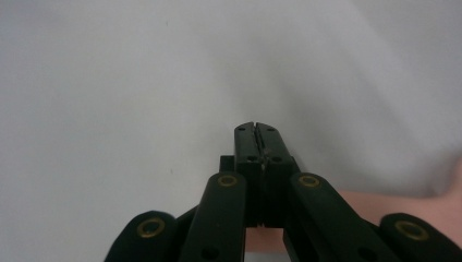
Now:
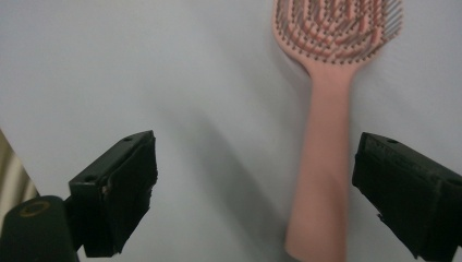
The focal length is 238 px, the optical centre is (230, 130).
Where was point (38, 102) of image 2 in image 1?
out of view
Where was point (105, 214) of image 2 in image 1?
on the gripper
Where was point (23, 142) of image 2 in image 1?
out of view
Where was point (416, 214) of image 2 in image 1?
on the gripper
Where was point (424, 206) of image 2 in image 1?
on the gripper
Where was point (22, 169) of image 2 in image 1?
out of view
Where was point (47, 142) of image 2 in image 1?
out of view
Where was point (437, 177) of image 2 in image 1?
on the gripper
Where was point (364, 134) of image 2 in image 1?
on the gripper
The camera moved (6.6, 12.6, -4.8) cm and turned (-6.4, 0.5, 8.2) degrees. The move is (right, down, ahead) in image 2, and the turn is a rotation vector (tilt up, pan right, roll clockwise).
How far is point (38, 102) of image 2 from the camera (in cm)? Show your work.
Same point in image 1: out of view, so can't triangulate
Depth ≈ 15.9 cm
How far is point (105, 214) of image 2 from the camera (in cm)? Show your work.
Same point in image 1: it moves with the camera, so can't triangulate
Depth ≈ 6.1 cm
